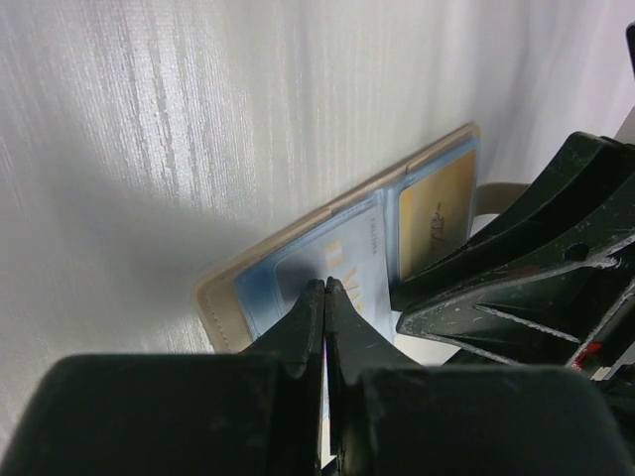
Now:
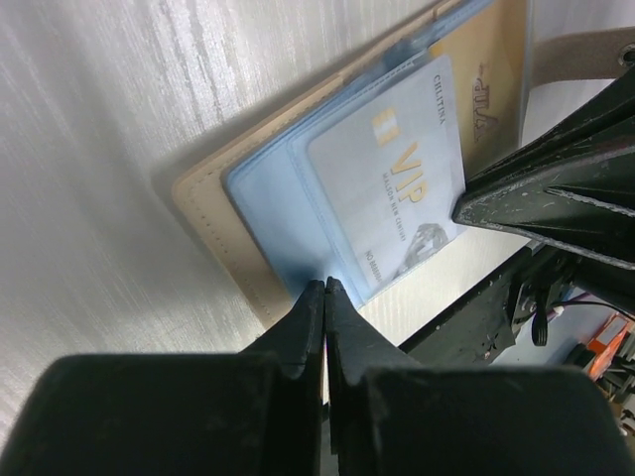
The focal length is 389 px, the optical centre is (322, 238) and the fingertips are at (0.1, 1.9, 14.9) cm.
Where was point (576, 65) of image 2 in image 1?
[504, 203]
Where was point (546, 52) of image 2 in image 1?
[486, 192]
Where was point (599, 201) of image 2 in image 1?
[518, 318]
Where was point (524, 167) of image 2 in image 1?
[456, 286]
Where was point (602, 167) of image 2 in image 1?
[517, 289]
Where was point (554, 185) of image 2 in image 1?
[481, 303]
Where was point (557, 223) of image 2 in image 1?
[484, 335]
